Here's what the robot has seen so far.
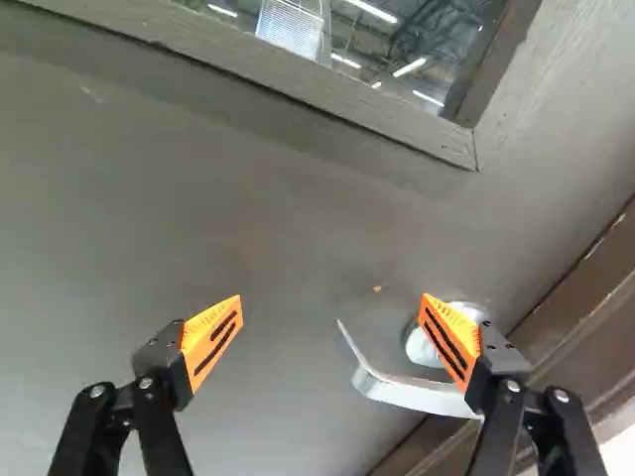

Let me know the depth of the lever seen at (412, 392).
16.7 cm.
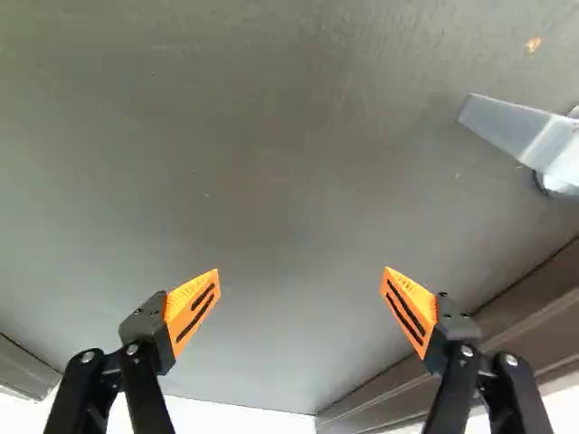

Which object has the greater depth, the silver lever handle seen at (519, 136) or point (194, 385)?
Point (194, 385).
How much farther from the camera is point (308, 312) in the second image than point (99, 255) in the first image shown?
11.6 cm.
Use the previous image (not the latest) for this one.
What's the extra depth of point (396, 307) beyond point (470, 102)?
7.7 cm.
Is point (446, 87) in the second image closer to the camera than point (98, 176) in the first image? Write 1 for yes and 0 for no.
1
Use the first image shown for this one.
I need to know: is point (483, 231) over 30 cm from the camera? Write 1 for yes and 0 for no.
0
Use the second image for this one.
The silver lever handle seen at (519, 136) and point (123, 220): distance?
29.9 cm.
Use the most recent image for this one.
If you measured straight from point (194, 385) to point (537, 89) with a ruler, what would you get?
77.6 cm.
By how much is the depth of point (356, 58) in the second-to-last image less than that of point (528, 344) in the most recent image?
8.1 cm.
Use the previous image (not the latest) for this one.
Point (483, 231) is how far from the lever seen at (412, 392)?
13.2 cm.
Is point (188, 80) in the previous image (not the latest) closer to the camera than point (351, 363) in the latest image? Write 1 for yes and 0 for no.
1
